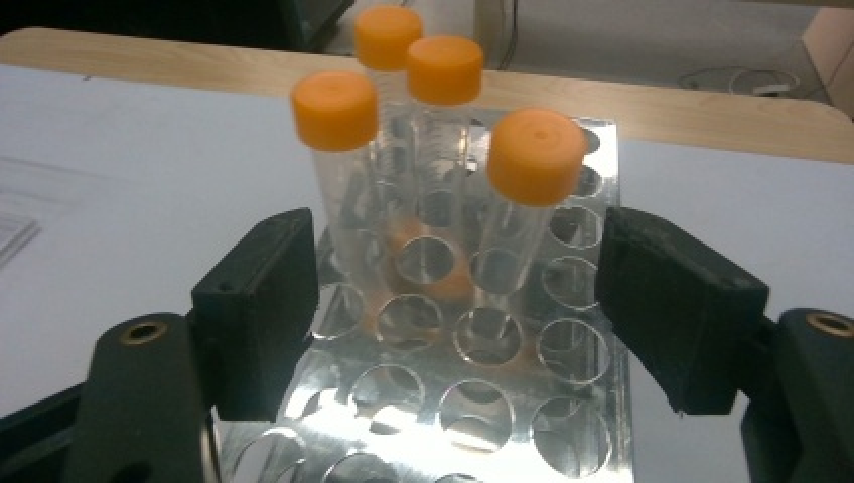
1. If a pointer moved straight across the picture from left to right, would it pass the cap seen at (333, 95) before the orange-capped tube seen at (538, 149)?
yes
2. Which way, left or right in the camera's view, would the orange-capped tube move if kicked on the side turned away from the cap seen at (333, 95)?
left
